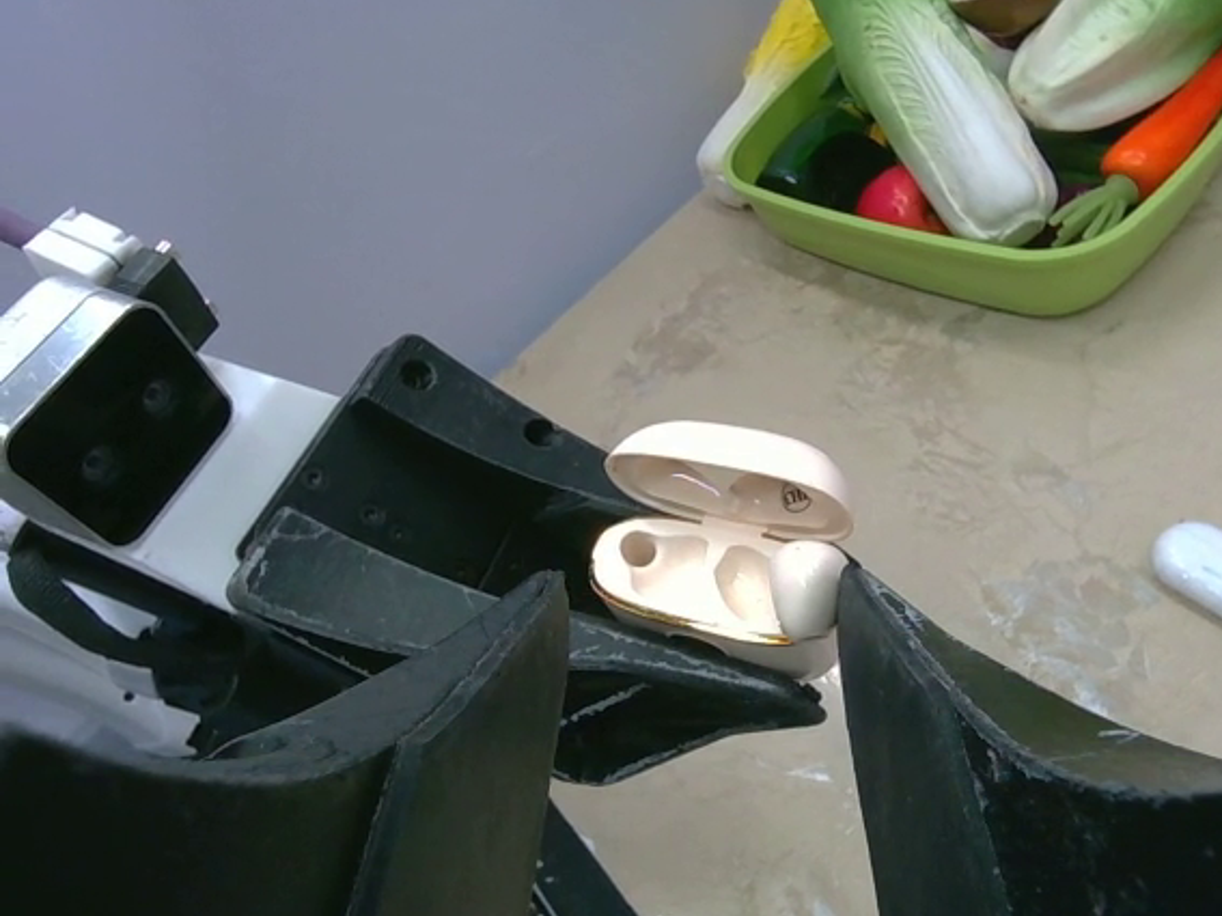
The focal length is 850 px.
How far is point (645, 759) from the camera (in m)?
0.204
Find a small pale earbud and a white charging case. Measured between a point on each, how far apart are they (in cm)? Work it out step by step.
Small pale earbud: at (807, 567), depth ~ 15.3 cm
White charging case: at (740, 492), depth ~ 17.0 cm
Offset in the image plane ~ 1.8 cm
Depth offset = 17.0 - 15.3 = 1.7 cm
Total distance = sqrt(offset in the image plane**2 + depth offset**2) = sqrt(1.8**2 + 1.7**2) = 2.5 cm
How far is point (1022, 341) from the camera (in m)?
0.578
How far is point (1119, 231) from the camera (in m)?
0.498
